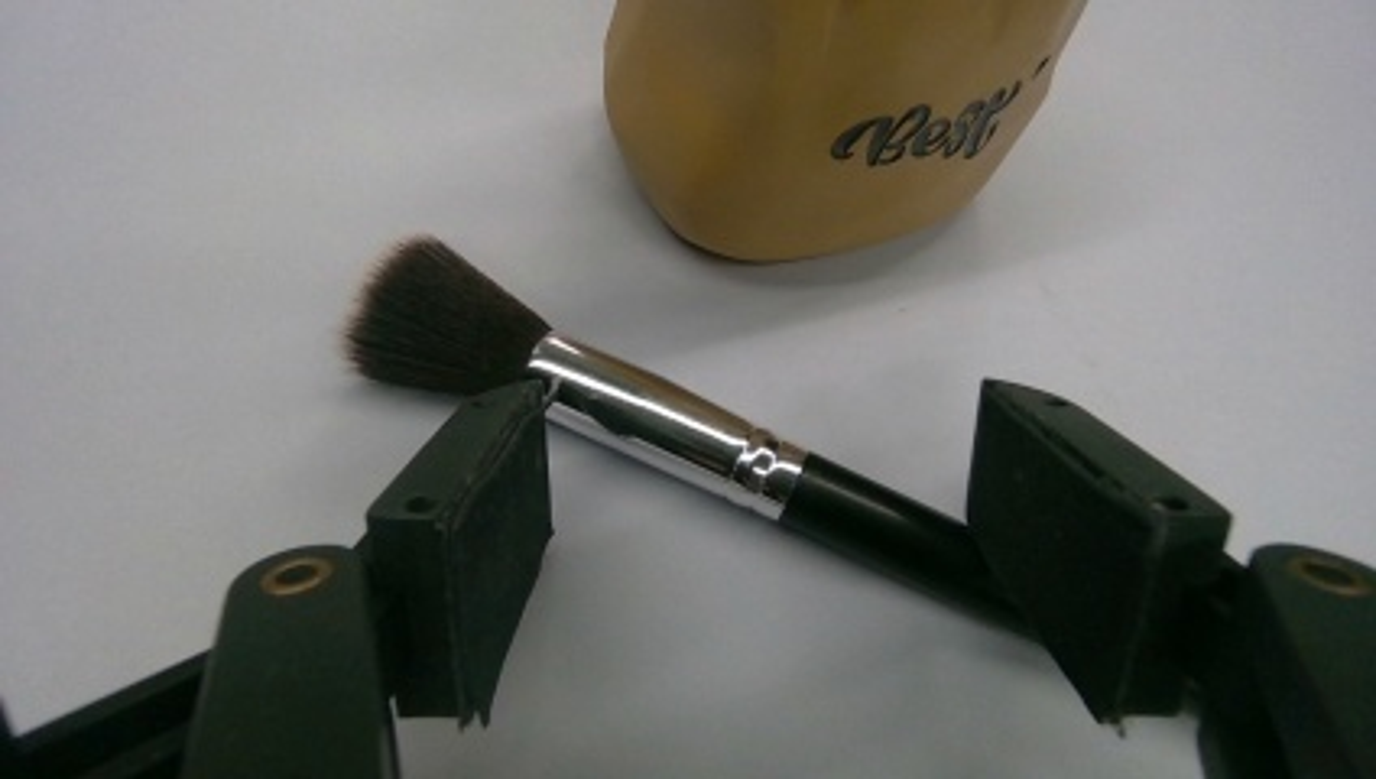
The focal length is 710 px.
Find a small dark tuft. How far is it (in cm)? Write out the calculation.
Pixel: (442, 332)
Edge pixels: (403, 386), (482, 275)
Apparent size = sqrt((482 - 403)^2 + (386 - 275)^2) = 136 px
True size ≈ 2.3 cm
Distance from the camera = focal length * true size / apparent size = 710 * 2.3 / 136 = 12.0 cm
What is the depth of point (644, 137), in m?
0.128
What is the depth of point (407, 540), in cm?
6.3
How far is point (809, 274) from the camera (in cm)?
14.1
